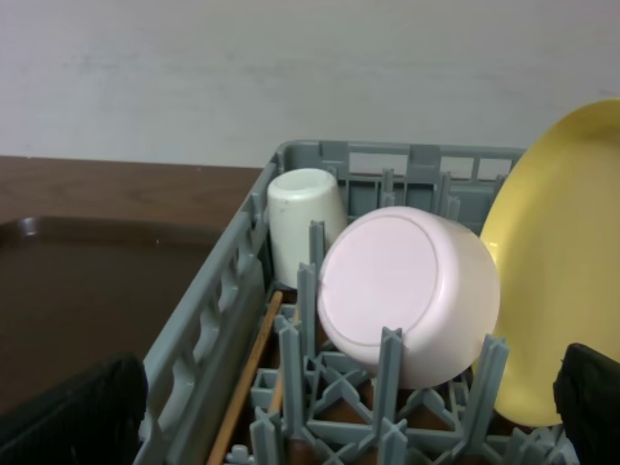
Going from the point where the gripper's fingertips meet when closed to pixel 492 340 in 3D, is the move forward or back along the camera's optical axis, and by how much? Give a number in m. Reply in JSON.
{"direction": "forward", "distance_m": 0.112}

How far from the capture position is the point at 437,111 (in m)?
0.54

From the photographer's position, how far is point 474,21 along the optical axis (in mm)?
487

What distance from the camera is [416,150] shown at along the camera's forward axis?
42.3 centimetres

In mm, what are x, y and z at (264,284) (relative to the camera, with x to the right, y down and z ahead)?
(-37, 43, 353)

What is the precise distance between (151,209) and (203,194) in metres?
0.07

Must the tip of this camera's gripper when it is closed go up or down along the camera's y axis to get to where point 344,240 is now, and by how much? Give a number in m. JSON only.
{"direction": "up", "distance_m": 0.029}

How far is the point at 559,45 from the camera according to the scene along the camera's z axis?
482mm

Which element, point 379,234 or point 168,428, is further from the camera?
point 379,234

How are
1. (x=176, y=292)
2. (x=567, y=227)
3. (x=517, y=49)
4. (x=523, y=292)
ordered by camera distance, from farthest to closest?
1. (x=517, y=49)
2. (x=176, y=292)
3. (x=523, y=292)
4. (x=567, y=227)

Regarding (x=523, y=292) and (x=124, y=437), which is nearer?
(x=124, y=437)

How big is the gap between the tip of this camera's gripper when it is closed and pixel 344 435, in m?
0.18

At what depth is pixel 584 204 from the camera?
9.65 inches

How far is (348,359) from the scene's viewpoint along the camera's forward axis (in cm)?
29.3

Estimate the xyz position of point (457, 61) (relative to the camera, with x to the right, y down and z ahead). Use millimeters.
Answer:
(186, -215, 511)

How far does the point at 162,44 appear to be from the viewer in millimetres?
569

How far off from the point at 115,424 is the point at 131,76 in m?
0.61

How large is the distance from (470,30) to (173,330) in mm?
485

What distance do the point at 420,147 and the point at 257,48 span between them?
0.27 m

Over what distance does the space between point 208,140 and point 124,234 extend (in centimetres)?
21.1

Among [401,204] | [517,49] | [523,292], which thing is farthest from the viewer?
[517,49]

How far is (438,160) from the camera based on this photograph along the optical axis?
0.42m

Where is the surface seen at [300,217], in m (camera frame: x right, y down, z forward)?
(-0.007, -0.011, 0.325)

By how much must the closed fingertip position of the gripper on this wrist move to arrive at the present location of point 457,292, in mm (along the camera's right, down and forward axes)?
(72, -2, 126)

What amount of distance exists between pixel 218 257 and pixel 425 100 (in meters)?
0.39

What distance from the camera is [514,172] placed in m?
0.30
